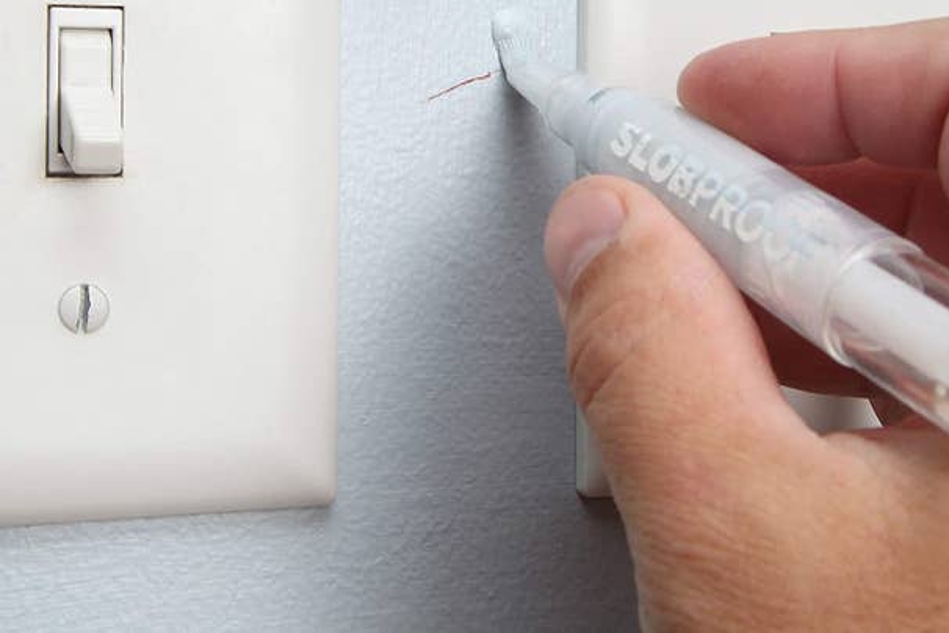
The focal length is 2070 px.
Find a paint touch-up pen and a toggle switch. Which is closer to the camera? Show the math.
Paint touch-up pen: at (811, 257), depth ≈ 25.2 cm
Toggle switch: at (85, 91), depth ≈ 29.3 cm
Compare the depths: 25.2 < 29.3
Closer: paint touch-up pen
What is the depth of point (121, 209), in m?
0.300
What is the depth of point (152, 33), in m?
0.301
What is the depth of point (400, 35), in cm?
32.1
